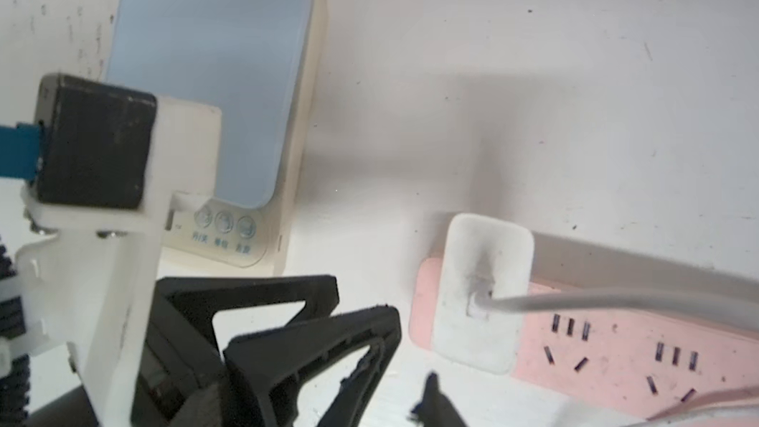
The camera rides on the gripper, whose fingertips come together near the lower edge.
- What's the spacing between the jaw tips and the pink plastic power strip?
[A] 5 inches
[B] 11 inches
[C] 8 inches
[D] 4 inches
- C
